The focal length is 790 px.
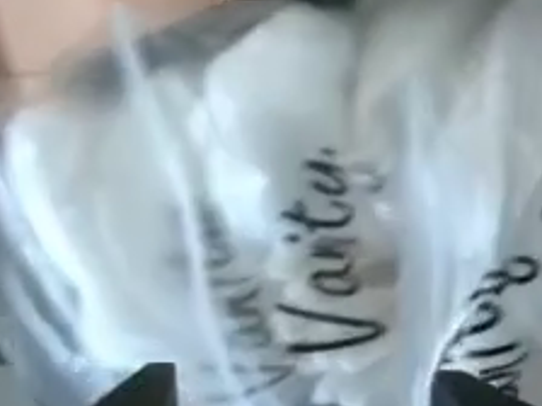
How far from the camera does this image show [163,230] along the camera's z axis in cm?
13.1

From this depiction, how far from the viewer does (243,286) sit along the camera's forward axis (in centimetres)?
13.3

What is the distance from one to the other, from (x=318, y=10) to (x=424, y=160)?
30 millimetres

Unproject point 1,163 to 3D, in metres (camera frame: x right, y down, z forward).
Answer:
(-0.046, -0.007, 0.133)

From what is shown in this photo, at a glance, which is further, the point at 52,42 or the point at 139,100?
the point at 52,42

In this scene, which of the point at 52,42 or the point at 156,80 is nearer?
the point at 156,80

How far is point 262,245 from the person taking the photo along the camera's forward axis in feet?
0.426

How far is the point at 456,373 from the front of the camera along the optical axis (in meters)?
0.103

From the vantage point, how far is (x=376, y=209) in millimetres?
127

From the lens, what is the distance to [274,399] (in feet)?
0.458

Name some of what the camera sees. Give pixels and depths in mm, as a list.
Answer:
- white crinkly packet (422, 221): 122 mm

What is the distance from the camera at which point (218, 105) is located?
4.87 inches

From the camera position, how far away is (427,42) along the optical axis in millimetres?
121

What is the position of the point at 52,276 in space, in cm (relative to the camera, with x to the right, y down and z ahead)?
(-3.9, 1.3, 13.6)

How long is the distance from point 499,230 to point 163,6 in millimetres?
120

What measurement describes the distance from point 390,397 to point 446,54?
5.9cm

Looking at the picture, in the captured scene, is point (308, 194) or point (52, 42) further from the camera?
point (52, 42)
